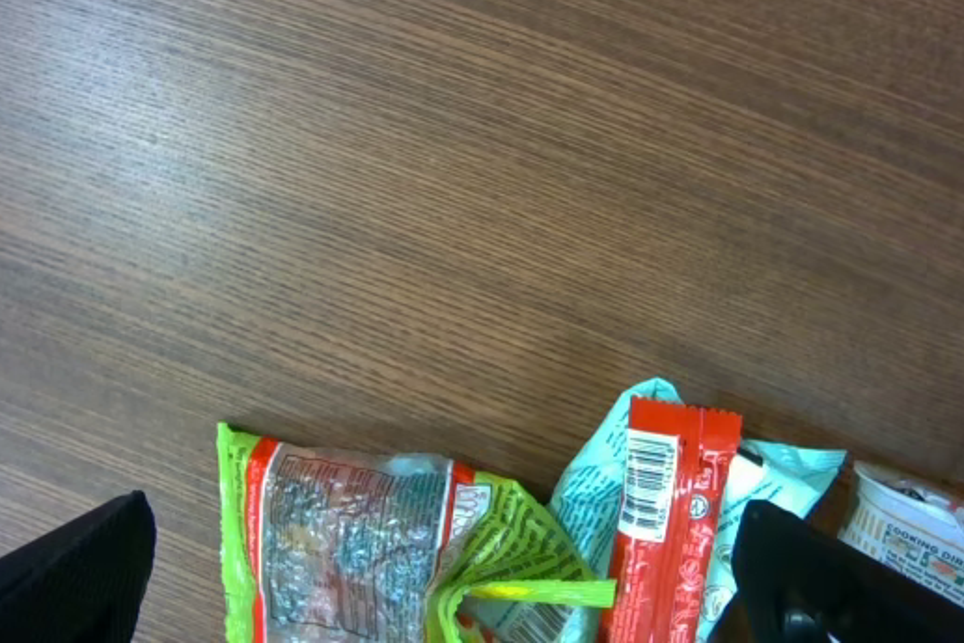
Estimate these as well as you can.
- In Hebrew reading order, which of the pale green packet at (368,537) or the red-and-white packet at (683,437) would be read first?
= the red-and-white packet
- If a text caption were centered exactly between the pale green packet at (368,537) and the barcode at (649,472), on which side of the caption would the pale green packet at (368,537) be: left or right?
= left
- Suppose the planner flips the frame vertically. Which side, right or left, holds the barcode?
= right
